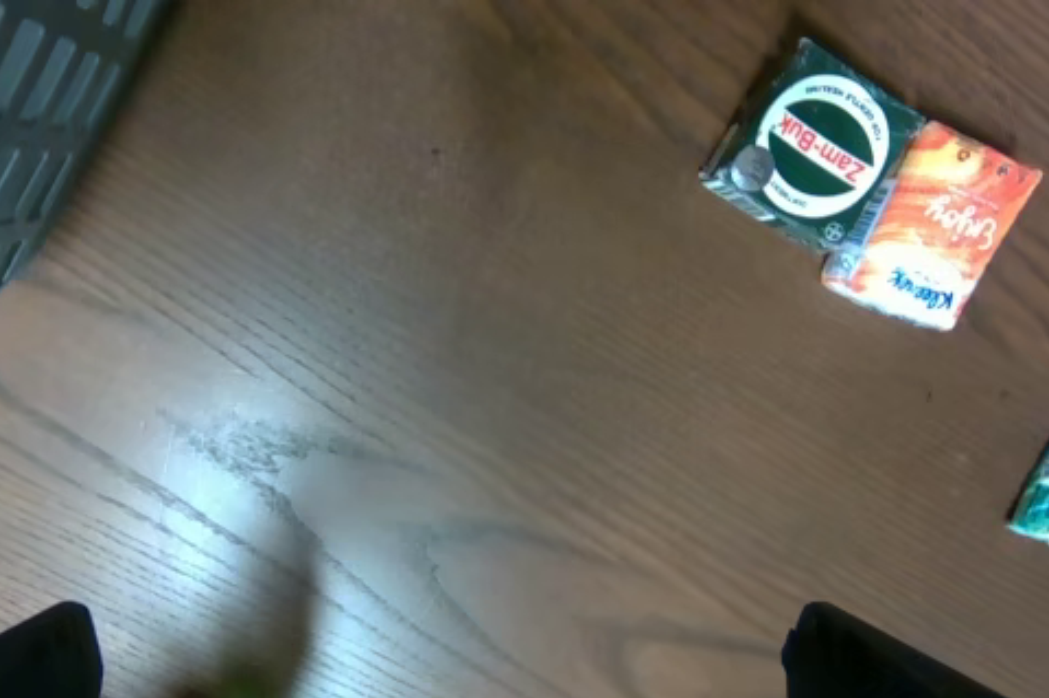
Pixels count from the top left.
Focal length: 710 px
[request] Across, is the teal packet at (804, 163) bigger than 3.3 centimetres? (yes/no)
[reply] yes
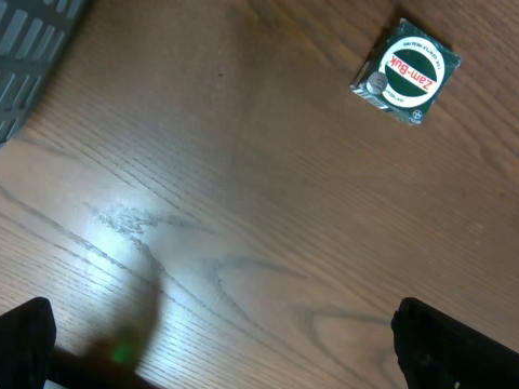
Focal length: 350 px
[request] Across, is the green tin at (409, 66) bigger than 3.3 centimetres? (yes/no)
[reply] yes
